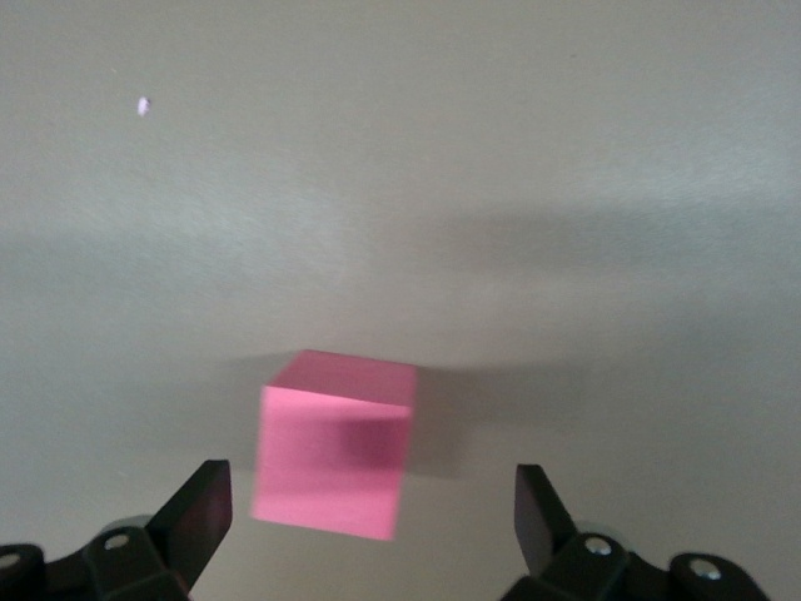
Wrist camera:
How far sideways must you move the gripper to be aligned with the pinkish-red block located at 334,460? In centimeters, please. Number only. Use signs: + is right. -1.8
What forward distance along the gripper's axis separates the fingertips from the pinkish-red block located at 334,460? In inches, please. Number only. 1.3
